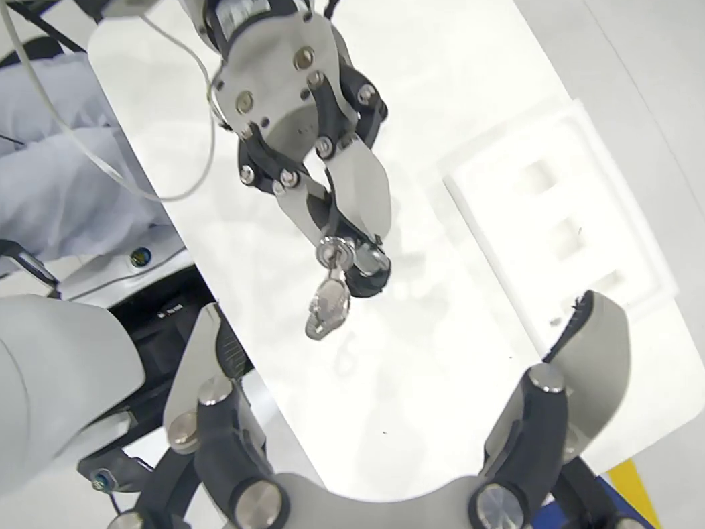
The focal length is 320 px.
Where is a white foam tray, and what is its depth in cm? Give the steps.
Location: (562, 215)
Edge pixels: (493, 268), (629, 191)
Size in the image = √((629 − 493)² + (268 − 191)²) = 156 px
Physical size ≈ 21.8 cm
Depth = focal length × physical size / size in the image = 320 × 21.8 / 156 = 44.7 cm
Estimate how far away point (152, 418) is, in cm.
76.4
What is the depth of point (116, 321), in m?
0.47
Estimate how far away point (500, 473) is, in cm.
6.5
